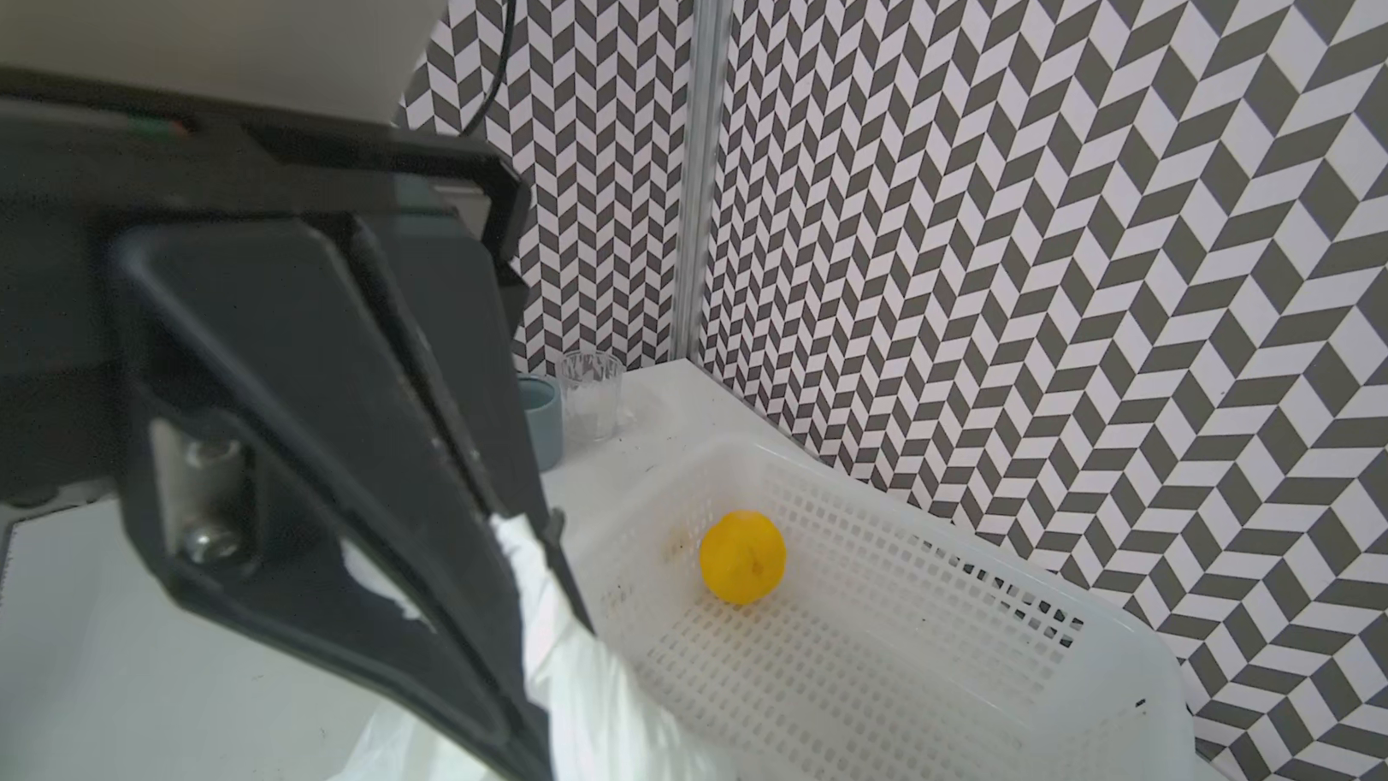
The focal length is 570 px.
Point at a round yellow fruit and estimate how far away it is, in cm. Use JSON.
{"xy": [743, 555], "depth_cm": 46.8}
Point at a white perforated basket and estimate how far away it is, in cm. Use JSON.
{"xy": [1168, 674], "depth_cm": 35.4}
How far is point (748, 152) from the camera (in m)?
0.661
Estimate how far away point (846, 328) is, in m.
0.606
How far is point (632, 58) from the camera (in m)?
0.634
